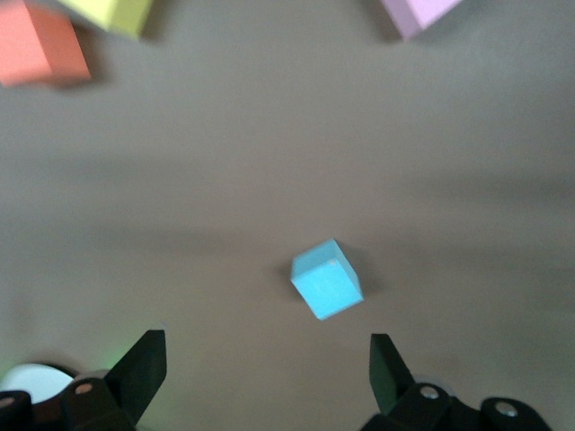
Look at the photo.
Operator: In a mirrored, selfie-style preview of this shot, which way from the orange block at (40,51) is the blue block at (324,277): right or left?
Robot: left
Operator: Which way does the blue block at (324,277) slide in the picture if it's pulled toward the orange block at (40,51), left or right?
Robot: left
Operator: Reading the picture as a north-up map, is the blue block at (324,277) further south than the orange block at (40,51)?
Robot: yes
